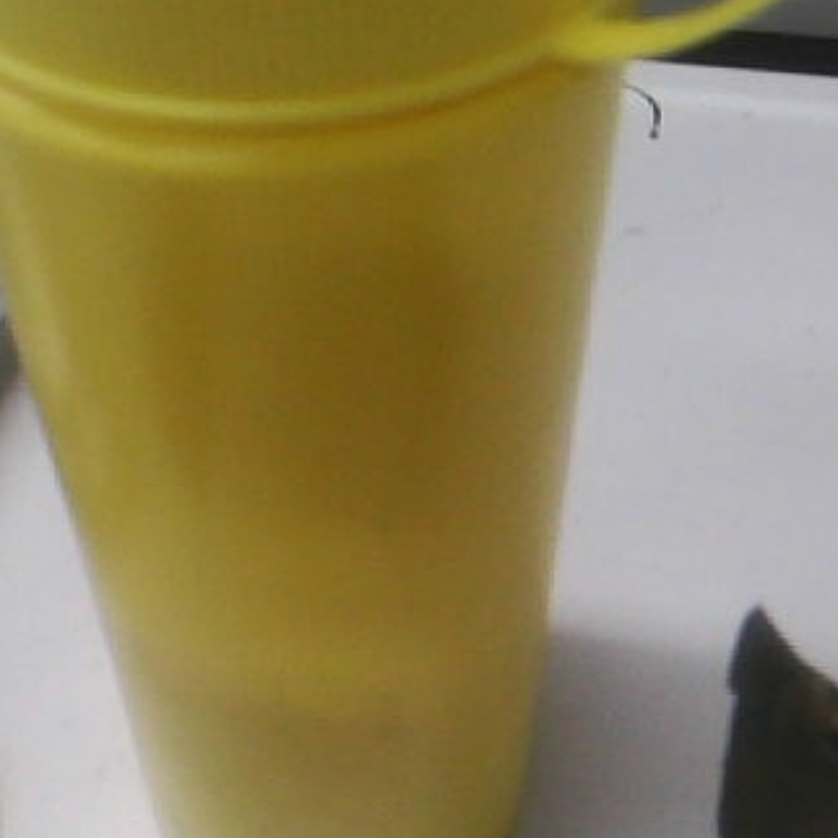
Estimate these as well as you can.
claw tip to the cup @ (282, 74) distance (m)	0.06
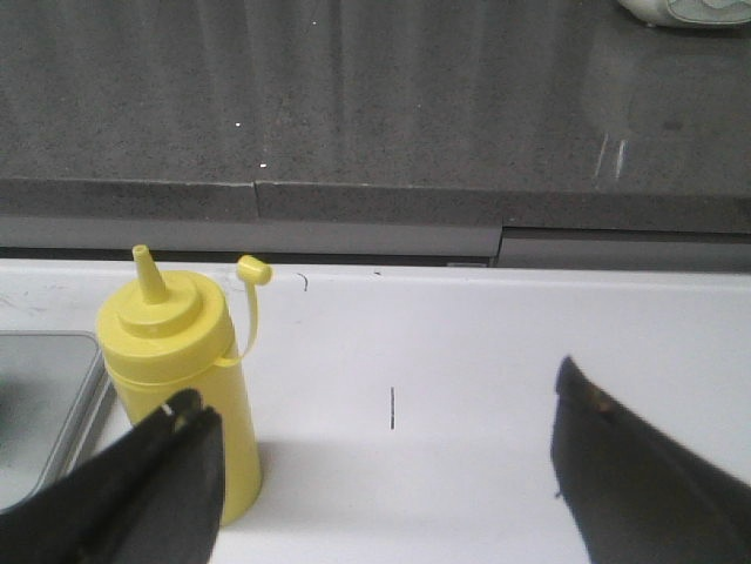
claw tip to the bottle @ (166, 331) distance (m)	0.18
